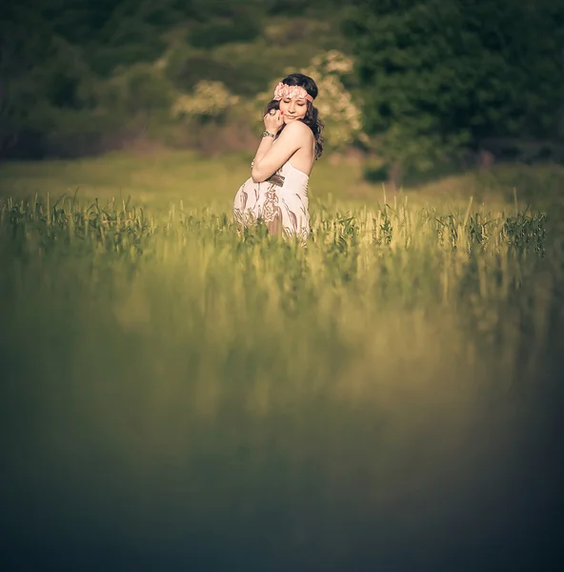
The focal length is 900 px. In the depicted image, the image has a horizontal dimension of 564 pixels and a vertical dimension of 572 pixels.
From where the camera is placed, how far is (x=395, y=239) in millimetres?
7090

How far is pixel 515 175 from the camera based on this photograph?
18.7 meters

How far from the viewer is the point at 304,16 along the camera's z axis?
101 feet

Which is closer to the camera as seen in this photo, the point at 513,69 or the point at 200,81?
the point at 513,69

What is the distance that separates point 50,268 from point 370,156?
62.6 ft

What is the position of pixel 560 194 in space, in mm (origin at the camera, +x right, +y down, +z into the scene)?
(4374, -1428, 14203)

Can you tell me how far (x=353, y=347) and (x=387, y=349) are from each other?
165 millimetres

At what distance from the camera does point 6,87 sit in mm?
27484

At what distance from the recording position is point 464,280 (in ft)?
19.1

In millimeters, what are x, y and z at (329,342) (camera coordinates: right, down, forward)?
(236, 283, 4523)

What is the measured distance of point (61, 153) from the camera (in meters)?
28.8

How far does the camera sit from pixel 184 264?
623cm

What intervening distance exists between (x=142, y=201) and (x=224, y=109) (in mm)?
16294

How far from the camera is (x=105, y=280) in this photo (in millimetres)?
5777

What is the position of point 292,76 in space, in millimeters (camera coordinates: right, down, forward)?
(83, -1581, 6840)

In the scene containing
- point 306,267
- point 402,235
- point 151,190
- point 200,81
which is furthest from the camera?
point 200,81

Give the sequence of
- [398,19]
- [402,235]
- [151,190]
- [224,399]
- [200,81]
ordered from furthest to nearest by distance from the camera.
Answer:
[200,81]
[151,190]
[398,19]
[402,235]
[224,399]

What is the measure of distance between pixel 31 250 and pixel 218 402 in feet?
11.1

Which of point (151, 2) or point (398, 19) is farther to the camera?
point (151, 2)

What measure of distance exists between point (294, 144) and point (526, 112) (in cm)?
1246

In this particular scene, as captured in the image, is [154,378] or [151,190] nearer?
[154,378]

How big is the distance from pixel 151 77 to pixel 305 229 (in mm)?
24375

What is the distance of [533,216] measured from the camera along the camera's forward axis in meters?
8.45
